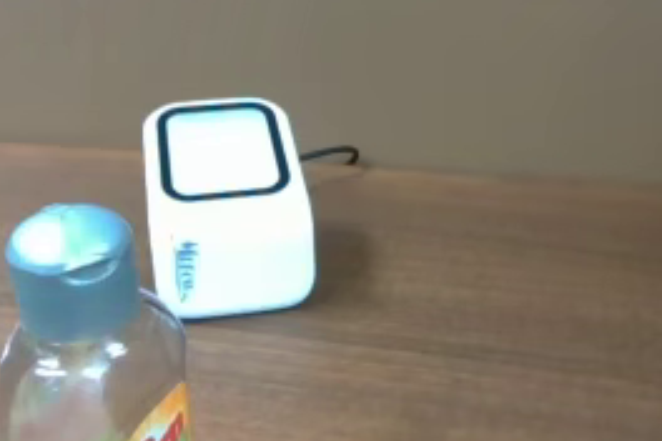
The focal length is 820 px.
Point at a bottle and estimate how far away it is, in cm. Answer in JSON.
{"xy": [94, 404], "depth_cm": 20.8}
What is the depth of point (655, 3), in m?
0.552
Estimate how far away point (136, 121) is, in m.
0.671
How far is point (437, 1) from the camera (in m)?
0.580
